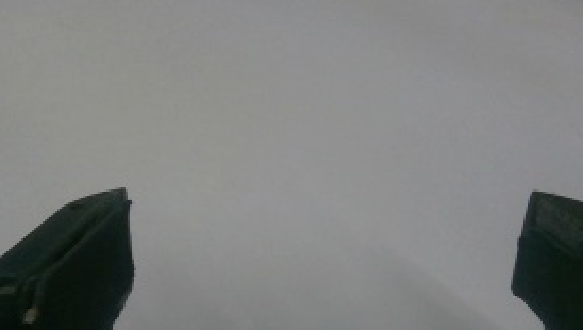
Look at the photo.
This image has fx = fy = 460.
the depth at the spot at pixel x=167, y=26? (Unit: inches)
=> 11.6 in.
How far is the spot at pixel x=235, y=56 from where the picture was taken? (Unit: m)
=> 0.274 m.
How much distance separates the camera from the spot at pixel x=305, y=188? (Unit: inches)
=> 7.9 in.
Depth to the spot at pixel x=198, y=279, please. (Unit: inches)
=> 6.4 in.
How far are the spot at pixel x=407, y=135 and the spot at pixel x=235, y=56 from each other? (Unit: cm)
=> 11.1 cm.
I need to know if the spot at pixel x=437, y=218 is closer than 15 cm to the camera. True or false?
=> False.
